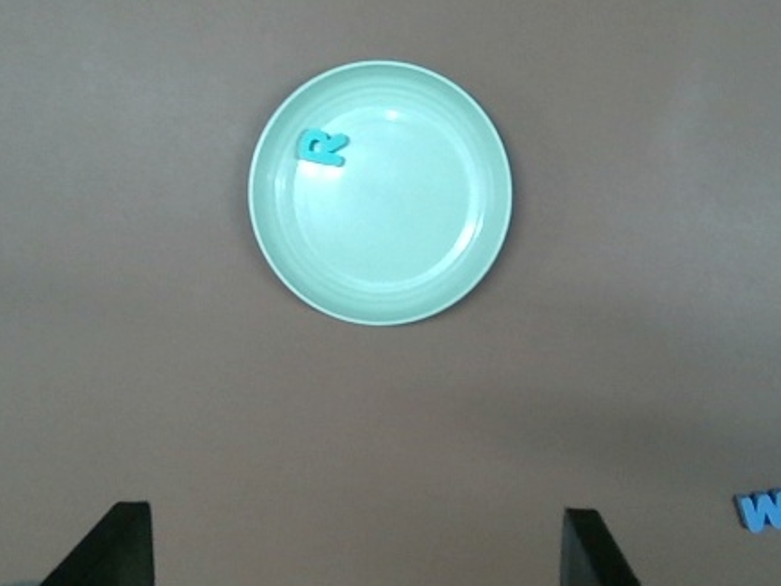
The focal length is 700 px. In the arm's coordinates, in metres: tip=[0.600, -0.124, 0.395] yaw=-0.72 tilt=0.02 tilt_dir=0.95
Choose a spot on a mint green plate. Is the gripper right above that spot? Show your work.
Mint green plate: pixel (379, 173)
Where the gripper would land: (391, 323)
Error right in the image ~ -0.007 m
Error up in the image ~ 0.120 m
Image right, in the arm's axes = (cos(yaw), sin(yaw)) = (cos(-0.72), sin(-0.72)) = (0.752, -0.659)
Image up, in the arm's axes = (-sin(yaw), cos(yaw)) = (0.659, 0.752)
Move = error right * image right + error up * image up = -0.007 * (0.752, -0.659) + 0.120 * (0.659, 0.752) = (0.074, 0.095) m
New position = tip + move = (0.600, -0.124) + (0.074, 0.095) = (0.674, -0.029) m
Distance to move = sqrt(0.074**2 + 0.095**2) = 0.120 m
Lined up (within 0.02 m)? 0.120 >= 0.02, so no
